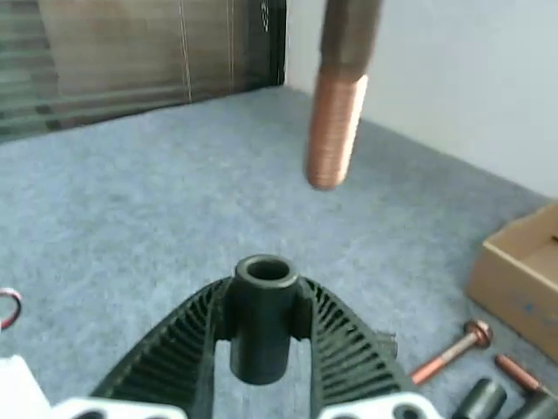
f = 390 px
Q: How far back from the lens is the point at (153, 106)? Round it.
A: ~68 centimetres
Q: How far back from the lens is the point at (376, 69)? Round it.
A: ~59 centimetres
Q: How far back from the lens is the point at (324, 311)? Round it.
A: ~11 centimetres
